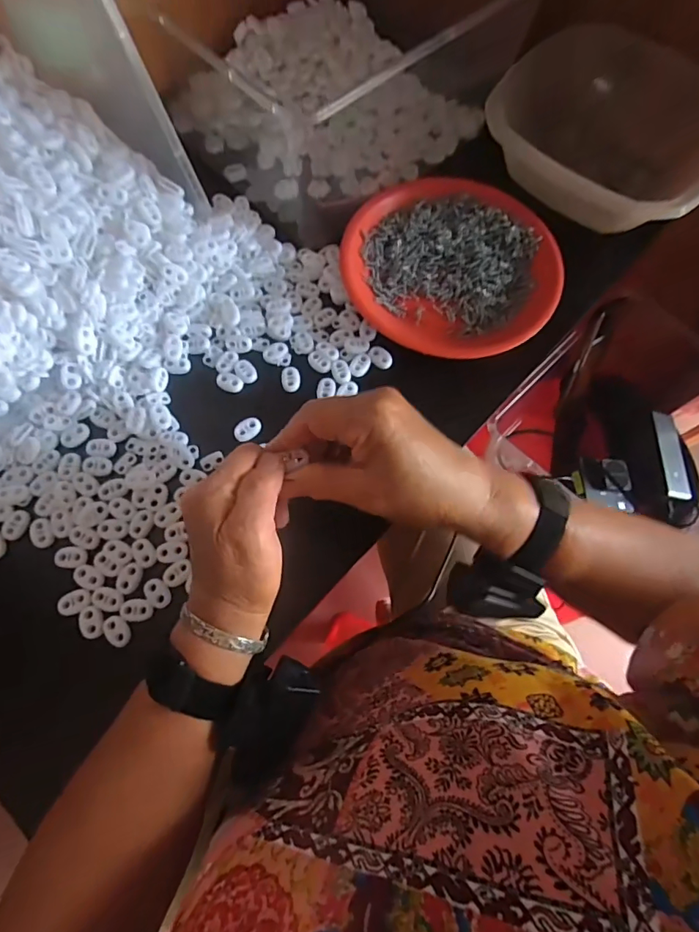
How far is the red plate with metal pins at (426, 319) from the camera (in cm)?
43.3
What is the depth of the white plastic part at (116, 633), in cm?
33.3
